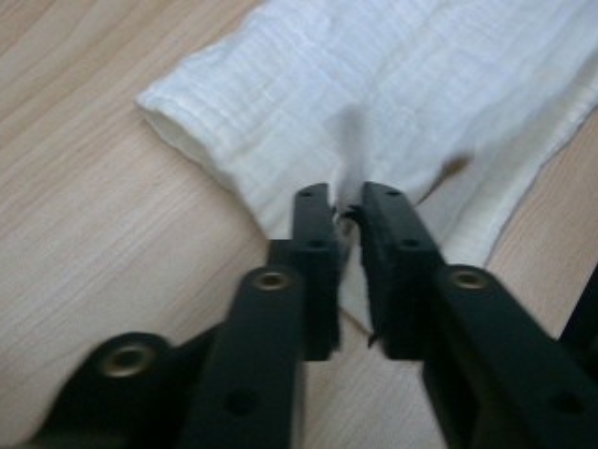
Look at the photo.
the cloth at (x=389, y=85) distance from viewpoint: 17.3 cm
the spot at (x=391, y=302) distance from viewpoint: 8.0 cm
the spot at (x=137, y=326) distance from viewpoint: 13.6 cm
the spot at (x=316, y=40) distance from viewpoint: 17.6 cm
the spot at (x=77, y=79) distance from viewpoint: 17.2 cm
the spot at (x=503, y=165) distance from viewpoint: 16.8 cm
